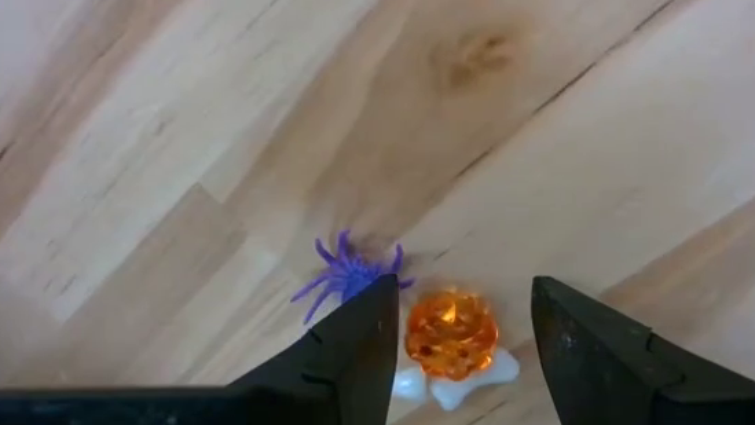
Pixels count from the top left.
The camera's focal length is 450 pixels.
1. How wide is the orange pumpkin bead from the gripper's point of view? In cm, please.
2.3
2. I'm wondering how far the orange pumpkin bead at (451, 337) is from the purple spider at (349, 274). In cm, please.
3.1
